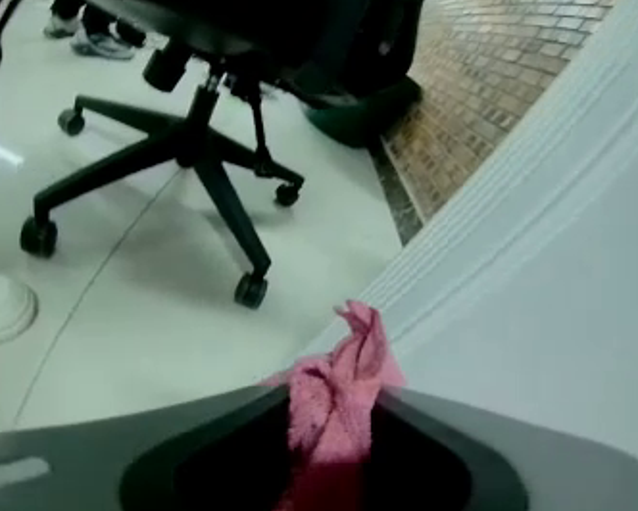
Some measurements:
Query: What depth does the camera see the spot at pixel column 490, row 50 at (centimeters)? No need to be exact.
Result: 98 cm.
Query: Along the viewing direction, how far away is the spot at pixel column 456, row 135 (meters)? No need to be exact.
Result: 1.04 m.
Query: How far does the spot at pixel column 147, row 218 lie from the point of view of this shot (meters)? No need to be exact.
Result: 0.55 m.
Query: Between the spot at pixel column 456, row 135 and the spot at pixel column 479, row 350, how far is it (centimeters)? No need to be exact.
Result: 112 cm.
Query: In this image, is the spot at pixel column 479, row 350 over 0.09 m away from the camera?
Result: Yes.
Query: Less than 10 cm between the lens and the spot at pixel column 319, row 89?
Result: No.
